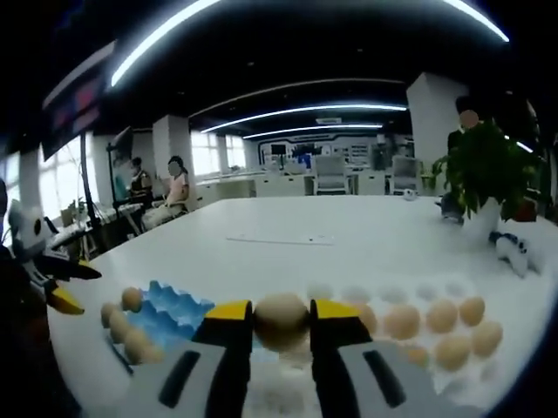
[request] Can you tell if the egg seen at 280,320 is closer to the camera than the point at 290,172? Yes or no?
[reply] Yes
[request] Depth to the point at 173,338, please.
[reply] ~0.5 ft
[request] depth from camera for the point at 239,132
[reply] ~19.0 ft
